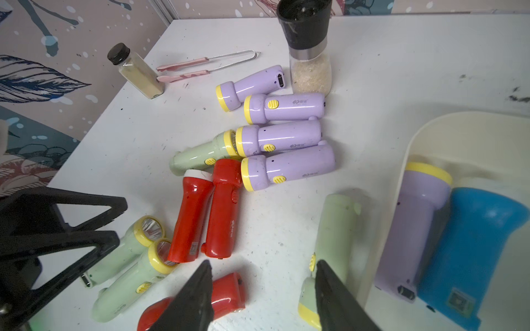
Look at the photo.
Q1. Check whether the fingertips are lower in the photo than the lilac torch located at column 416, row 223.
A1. yes

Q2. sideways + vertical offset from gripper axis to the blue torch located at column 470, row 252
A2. 7 inches to the right; 2 inches down

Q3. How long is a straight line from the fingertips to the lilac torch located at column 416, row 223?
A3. around 6 inches

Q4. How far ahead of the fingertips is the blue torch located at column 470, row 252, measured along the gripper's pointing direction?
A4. around 2 inches

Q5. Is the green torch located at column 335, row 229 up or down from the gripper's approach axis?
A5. down

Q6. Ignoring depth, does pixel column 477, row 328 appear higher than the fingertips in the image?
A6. no

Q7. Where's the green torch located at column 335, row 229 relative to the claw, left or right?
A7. right

